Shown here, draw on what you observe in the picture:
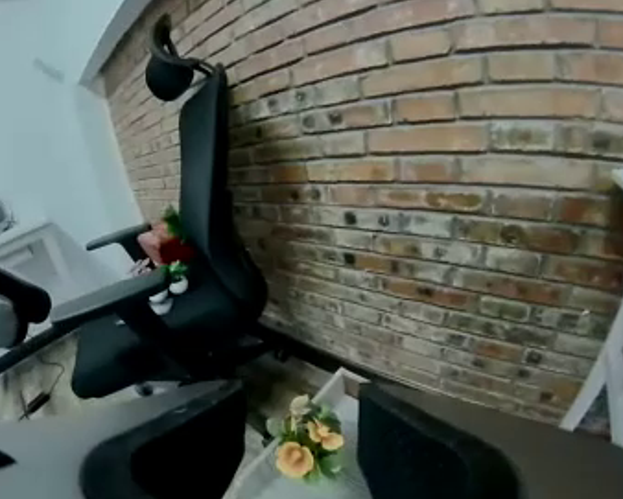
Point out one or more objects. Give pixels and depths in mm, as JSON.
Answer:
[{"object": "flowers", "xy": [310, 440], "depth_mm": 331}]

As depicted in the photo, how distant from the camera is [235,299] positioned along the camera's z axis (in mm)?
714

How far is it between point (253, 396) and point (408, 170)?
2.878 feet

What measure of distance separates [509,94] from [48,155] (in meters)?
2.044

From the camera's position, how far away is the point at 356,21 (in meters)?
0.466

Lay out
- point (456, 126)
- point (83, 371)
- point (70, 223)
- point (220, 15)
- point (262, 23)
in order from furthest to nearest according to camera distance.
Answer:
point (70, 223) → point (220, 15) → point (262, 23) → point (83, 371) → point (456, 126)

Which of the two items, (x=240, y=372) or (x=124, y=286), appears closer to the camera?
(x=124, y=286)

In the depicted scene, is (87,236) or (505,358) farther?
(87,236)

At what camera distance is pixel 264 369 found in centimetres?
103.4

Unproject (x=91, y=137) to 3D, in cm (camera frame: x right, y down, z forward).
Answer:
(-130.8, -67.4, 135.0)

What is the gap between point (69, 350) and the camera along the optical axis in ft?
4.272

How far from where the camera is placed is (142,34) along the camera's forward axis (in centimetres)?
88.4

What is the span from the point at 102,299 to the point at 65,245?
1484 mm

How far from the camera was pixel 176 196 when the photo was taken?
1193mm

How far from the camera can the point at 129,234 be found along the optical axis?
898mm

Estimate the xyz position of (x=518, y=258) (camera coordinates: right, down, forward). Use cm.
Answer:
(39.8, 1.7, 47.2)

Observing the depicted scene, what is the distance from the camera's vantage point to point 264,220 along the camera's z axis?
0.873m

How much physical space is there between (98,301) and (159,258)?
0.669m
